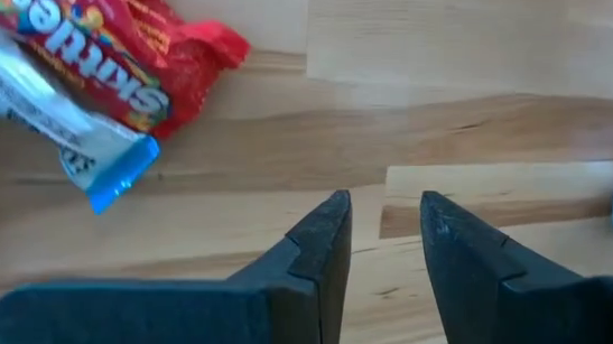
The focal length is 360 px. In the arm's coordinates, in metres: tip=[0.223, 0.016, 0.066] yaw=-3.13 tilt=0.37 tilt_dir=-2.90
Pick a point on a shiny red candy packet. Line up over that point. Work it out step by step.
Shiny red candy packet: at (79, 2)
Going straight down, the gripper lands at: (320, 145)
Error right in the image: about -0.086 m
Error up in the image: about 0.063 m
Image right, in the arm's axes = (cos(yaw), sin(yaw)) = (cos(-3.13), sin(-3.13)) = (-1.000, -0.012)
Image up, in the arm's axes = (-sin(yaw), cos(yaw)) = (0.012, -1.000)
Move = error right * image right + error up * image up = -0.086 * (-1.000, -0.012) + 0.063 * (0.012, -1.000) = (0.087, -0.062) m
New position = tip + move = (0.223, 0.016) + (0.087, -0.062) = (0.310, -0.046) m
Distance to move = sqrt(0.087^2 + (-0.062)^2) = 0.107 m
Already lined up (within 0.02 m)? 0.107 >= 0.02, so no
